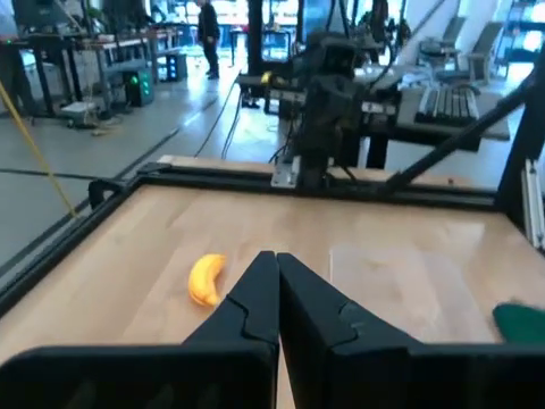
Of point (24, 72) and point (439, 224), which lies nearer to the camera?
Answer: point (439, 224)
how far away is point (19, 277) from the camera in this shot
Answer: 0.465 m
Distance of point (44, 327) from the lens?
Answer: 0.412 m
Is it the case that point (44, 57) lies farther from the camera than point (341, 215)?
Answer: yep
